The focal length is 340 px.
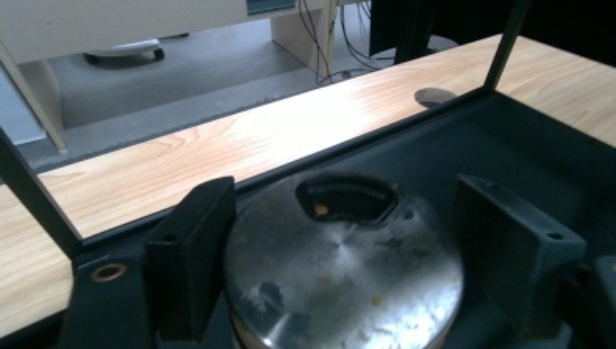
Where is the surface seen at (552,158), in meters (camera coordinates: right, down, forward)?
(0.204, -0.013, 0.282)

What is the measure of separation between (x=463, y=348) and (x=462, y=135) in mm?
190

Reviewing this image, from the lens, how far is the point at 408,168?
271 mm

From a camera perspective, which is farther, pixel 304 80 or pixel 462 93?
pixel 304 80

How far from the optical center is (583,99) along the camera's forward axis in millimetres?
369

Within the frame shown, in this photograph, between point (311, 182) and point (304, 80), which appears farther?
point (304, 80)

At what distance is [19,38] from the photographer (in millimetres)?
1073

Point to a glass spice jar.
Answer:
[344,288]

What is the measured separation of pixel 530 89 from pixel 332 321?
0.42m

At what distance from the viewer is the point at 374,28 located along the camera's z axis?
4.975 ft

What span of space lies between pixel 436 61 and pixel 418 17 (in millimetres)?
1191

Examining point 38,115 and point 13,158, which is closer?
point 13,158

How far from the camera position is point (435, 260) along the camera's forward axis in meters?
0.07

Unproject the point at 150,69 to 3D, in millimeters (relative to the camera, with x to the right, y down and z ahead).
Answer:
(-836, -557, 1796)

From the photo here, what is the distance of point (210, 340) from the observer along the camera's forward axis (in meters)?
0.18

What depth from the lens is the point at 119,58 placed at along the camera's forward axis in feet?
6.22

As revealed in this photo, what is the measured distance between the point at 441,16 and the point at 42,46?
5.316ft

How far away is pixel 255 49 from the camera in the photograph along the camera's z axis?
2.03 m
